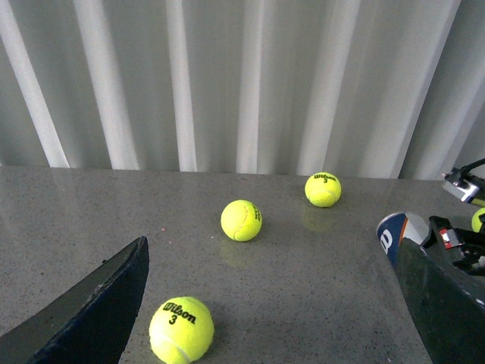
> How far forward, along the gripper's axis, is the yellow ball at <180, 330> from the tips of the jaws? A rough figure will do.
About 0.11 m
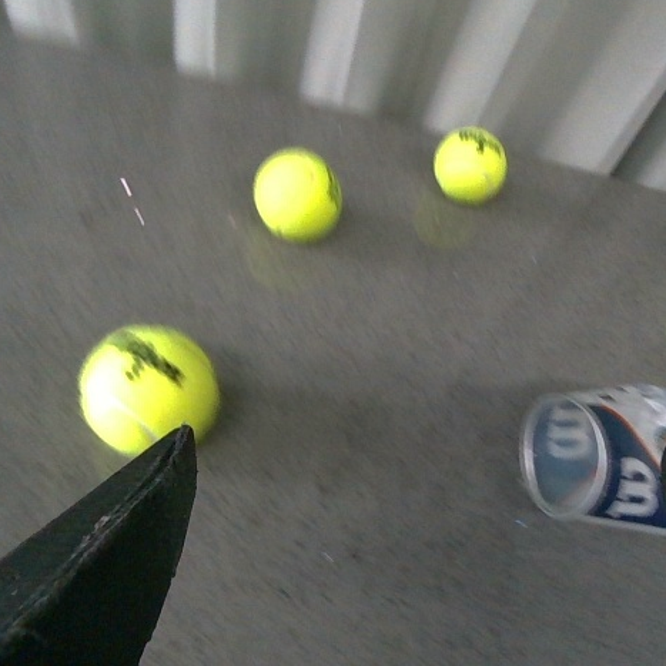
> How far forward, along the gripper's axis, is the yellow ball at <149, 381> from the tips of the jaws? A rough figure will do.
About 0.15 m
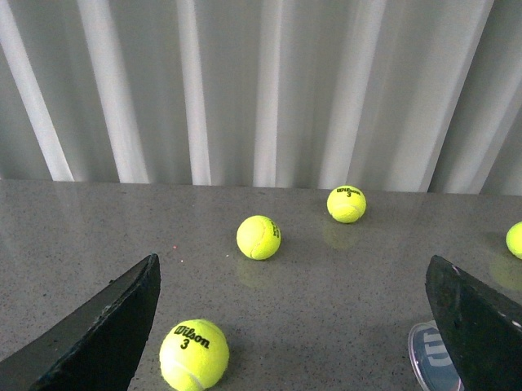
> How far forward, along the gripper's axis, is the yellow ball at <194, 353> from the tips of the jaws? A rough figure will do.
About 0.11 m
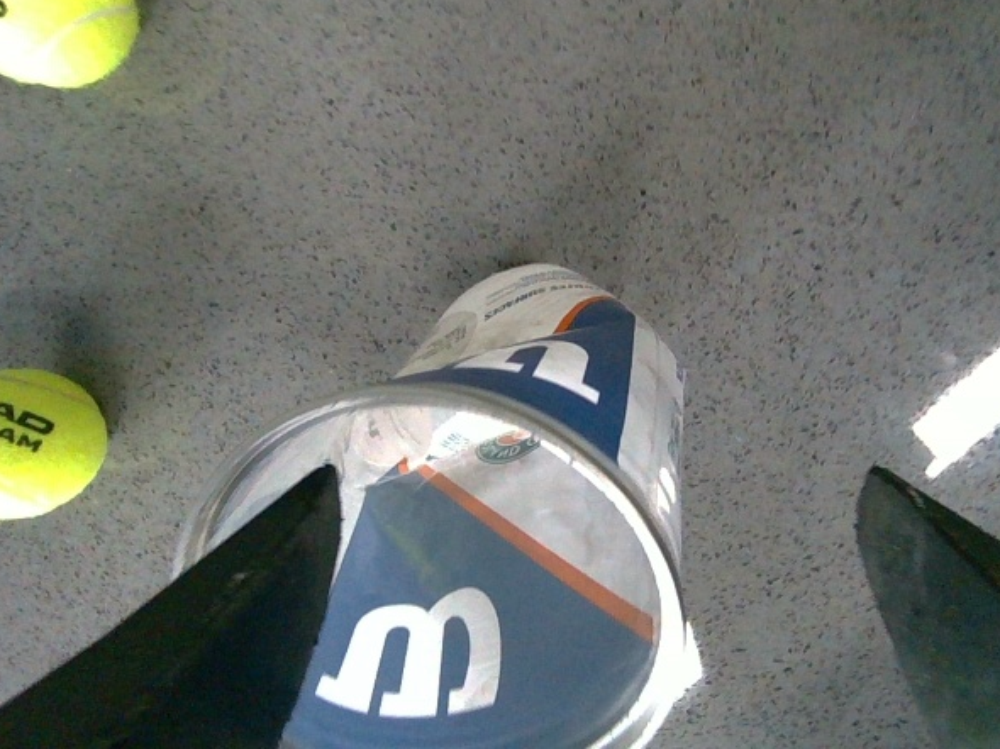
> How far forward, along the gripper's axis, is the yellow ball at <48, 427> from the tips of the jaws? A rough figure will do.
About 0.15 m
